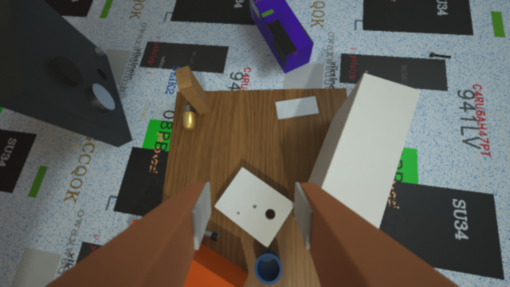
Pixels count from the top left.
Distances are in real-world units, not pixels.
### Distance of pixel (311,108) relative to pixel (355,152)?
About 163mm

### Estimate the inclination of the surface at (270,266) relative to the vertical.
About 90 deg

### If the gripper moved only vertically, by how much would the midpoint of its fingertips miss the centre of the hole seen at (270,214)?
About 18mm

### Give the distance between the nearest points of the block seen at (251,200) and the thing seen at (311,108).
About 97mm

